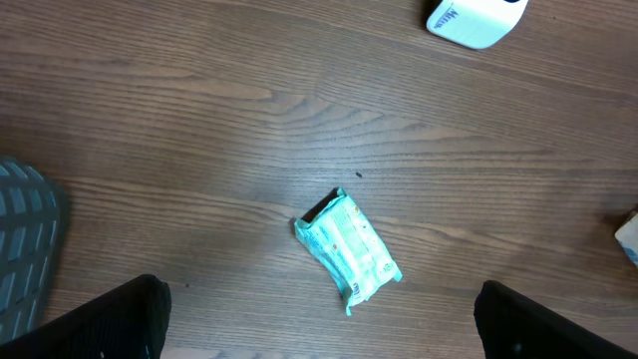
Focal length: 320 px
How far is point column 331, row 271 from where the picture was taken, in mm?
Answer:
351
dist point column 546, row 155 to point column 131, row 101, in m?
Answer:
0.505
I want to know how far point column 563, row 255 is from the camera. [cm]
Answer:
42.9
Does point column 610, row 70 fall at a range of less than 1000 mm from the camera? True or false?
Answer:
true
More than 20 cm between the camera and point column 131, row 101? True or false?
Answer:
true
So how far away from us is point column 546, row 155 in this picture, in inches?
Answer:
16.8
